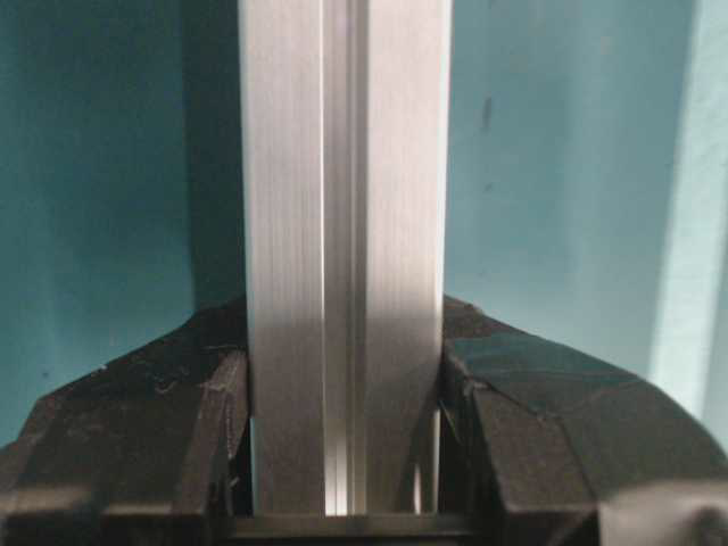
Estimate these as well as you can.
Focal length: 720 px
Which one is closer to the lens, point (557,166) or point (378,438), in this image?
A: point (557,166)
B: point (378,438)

B

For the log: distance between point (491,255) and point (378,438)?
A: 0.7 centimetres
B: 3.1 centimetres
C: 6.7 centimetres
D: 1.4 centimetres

C

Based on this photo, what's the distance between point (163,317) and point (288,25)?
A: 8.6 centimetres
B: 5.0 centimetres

A

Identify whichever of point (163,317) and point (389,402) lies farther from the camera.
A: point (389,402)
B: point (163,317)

B

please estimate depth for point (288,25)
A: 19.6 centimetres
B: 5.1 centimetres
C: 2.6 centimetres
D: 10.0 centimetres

D

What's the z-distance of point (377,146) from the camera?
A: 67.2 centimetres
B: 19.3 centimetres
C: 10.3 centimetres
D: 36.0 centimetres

C

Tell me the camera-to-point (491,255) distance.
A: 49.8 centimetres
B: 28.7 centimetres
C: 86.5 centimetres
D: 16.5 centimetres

D

